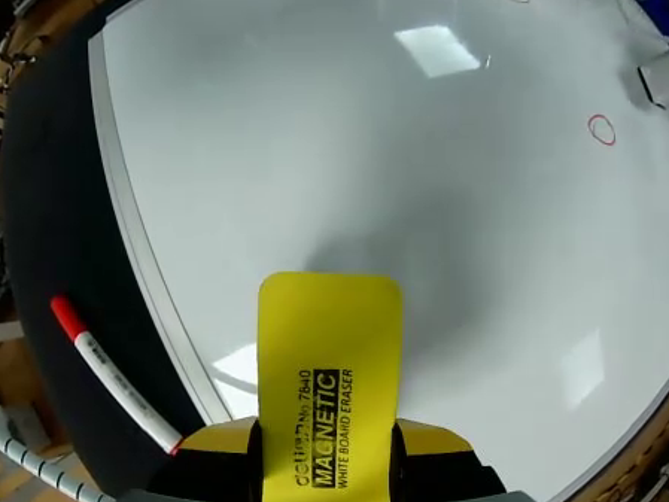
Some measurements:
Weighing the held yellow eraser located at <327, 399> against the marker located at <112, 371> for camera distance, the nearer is the held yellow eraser.
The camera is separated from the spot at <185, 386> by 0.16 meters.
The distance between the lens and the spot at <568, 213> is 0.17 meters.
